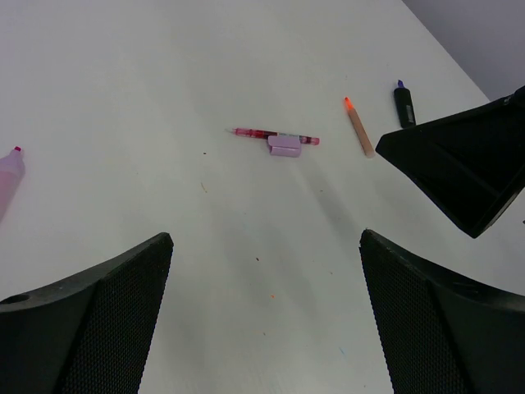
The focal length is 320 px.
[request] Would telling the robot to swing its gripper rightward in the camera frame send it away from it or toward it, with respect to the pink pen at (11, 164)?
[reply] Away from it.
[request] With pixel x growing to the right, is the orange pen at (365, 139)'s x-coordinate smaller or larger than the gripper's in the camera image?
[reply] Larger.
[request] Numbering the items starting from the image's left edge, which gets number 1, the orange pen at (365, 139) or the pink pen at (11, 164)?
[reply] The pink pen.
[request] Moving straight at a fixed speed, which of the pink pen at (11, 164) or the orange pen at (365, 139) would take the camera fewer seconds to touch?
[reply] The pink pen.
